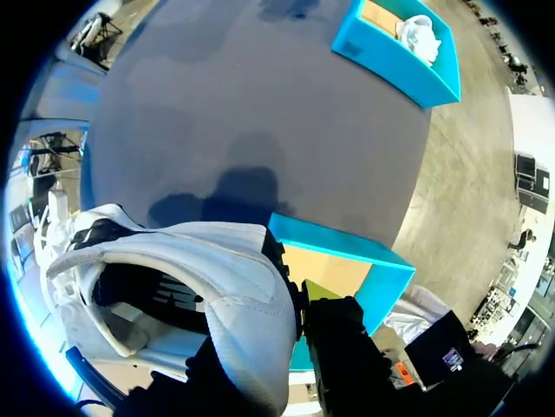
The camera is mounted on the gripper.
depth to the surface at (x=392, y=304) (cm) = 32
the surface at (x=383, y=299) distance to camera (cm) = 36
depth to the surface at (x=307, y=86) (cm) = 31
